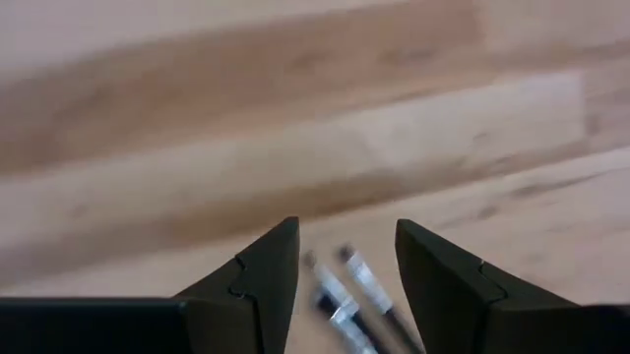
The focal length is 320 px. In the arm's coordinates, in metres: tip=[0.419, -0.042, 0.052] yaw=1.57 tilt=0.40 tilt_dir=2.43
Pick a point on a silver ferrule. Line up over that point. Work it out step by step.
Silver ferrule: pixel (361, 274)
Going straight down, the gripper lands at: (316, 216)
Offset right in the image ≈ 0.023 m
Offset up in the image ≈ -0.030 m
Image right, in the arm's axes = (cos(yaw), sin(yaw)) = (cos(1.57), sin(1.57)) = (0.001, 1.000)
Image up, in the arm's axes = (-sin(yaw), cos(yaw)) = (-1.000, 0.001)
Move = offset right × image right + offset up × image up = 0.023 × (0.001, 1.000) + (-0.030) × (-1.000, 0.001) = (0.030, 0.023) m
Target = tip + move = (0.419, -0.042) + (0.030, 0.023) = (0.449, -0.019) m
Length of the move = √(0.030² + 0.023²) = 0.038 m
Already lined up (within 0.02 m)? 0.038 ≥ 0.02, so no
